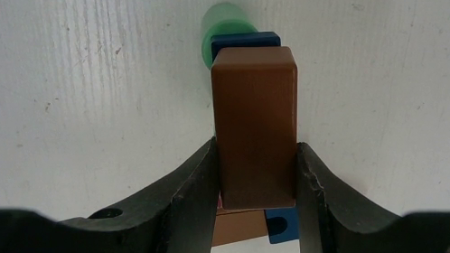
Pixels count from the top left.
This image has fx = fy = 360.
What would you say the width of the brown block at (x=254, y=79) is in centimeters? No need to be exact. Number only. 3
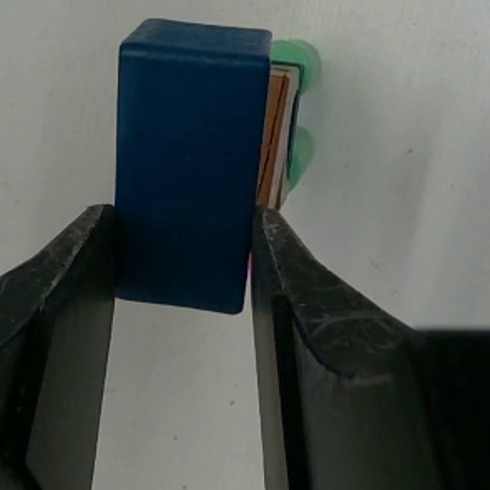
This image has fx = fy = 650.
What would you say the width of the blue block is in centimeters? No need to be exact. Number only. 3
